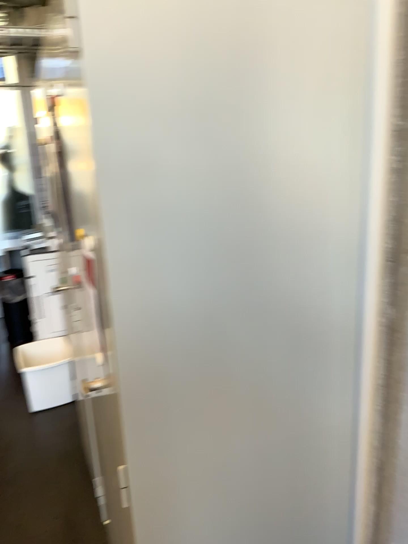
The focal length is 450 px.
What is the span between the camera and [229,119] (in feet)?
2.40

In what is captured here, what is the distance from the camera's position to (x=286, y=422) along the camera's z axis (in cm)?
93

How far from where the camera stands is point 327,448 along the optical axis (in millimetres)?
1000

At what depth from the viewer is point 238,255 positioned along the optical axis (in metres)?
0.80

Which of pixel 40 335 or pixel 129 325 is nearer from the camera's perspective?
pixel 129 325

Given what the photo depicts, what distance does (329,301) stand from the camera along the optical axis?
0.91m

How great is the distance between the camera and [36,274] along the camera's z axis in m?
3.07

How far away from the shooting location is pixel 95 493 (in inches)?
79.3

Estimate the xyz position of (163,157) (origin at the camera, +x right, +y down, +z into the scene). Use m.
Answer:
(-0.06, -0.17, 0.72)

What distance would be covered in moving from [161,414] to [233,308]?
0.23 metres

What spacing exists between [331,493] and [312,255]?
0.57 meters

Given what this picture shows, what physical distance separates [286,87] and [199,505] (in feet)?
2.64

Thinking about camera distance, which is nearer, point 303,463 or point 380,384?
point 380,384

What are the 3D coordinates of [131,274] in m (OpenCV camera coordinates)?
(-0.12, 0.01, 0.75)

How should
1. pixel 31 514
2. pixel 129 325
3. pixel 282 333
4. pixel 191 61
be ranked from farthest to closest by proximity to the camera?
pixel 31 514, pixel 282 333, pixel 129 325, pixel 191 61

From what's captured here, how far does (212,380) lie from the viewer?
84 centimetres

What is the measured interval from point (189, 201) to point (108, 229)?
0.46 feet

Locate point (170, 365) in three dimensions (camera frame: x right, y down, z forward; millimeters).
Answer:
(-59, 178, 809)

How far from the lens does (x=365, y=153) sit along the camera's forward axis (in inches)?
33.6

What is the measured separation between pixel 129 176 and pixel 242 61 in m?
0.26

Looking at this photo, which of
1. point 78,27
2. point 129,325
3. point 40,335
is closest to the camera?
point 78,27

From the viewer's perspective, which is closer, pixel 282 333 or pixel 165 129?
pixel 165 129

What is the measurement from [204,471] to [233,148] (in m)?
0.62
